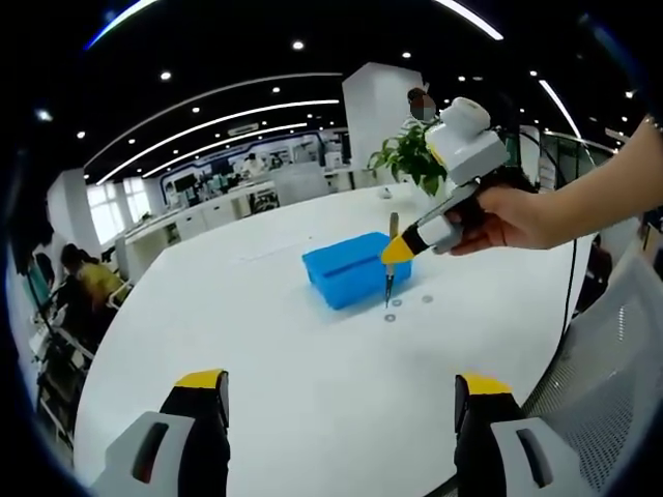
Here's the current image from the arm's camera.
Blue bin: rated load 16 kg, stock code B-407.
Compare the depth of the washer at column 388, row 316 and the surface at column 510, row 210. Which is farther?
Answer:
The washer at column 388, row 316.
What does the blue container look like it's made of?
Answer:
It looks like plastic.
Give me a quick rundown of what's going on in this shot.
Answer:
A hand holds a white and black device with yellow tips over a white table, with a thin pointed tool in its grip. A blue container and a few small ring-shaped pieces are on the table. Behind it is an open office with a dark ceiling, a green plant and people seated off to the left.
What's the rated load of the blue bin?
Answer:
16 kg
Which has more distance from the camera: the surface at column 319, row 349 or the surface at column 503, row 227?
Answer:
The surface at column 319, row 349.
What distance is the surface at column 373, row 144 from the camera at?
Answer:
2913 millimeters.
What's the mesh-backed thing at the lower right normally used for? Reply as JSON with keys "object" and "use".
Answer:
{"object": "chair", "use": "sitting on"}
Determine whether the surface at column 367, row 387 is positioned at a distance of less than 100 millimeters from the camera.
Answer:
No.
